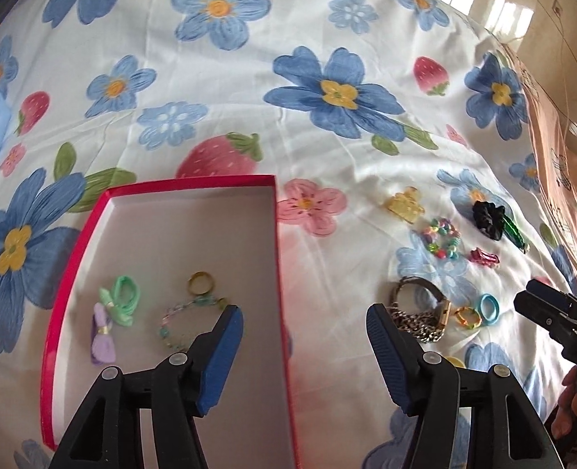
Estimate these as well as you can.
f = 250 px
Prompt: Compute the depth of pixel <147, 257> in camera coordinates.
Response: 22.0 cm.

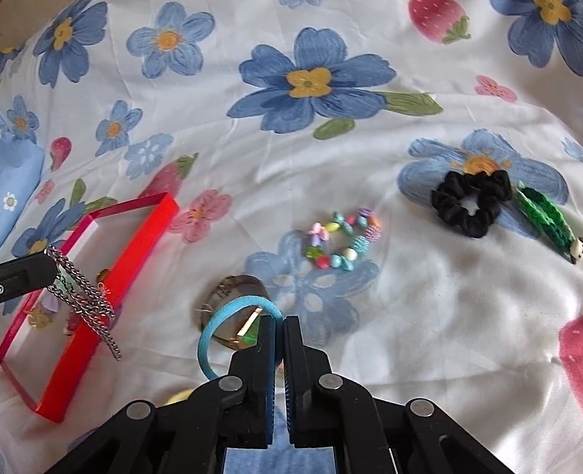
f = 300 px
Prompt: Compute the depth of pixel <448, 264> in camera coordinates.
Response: 19.4 cm.

